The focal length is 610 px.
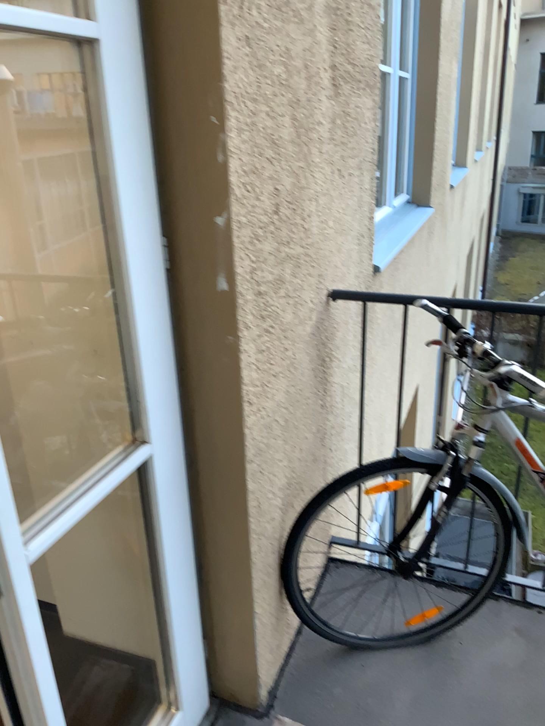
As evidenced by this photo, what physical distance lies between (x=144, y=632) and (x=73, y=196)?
1.34m

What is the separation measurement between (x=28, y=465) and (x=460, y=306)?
4.45ft

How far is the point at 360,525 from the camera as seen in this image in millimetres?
2883

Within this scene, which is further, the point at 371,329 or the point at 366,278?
the point at 371,329

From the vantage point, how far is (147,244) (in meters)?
1.21

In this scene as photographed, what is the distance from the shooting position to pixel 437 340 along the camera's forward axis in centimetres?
168

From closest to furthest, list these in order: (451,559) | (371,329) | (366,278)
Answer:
(451,559) → (366,278) → (371,329)

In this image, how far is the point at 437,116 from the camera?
4.14 metres

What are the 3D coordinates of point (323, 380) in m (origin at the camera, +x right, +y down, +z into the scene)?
(0.18, 0.08, 2.04)

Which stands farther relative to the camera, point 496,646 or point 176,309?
point 496,646

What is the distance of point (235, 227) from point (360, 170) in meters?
1.23

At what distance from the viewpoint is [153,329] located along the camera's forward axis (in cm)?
125

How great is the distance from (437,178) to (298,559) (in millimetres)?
3191

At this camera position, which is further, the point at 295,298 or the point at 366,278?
the point at 366,278

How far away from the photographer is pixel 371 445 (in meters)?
3.11

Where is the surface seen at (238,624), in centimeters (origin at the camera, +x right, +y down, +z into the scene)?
(-9, 73, 165)

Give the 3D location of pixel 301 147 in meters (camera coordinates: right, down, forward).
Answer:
(0.08, -0.57, 1.65)

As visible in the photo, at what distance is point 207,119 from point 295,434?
99 centimetres

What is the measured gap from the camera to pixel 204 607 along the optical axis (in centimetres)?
164

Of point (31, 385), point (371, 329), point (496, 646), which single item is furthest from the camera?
point (371, 329)

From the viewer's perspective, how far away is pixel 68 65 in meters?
1.24

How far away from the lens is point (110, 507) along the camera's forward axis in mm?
1715

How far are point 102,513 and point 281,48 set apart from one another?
1.34m
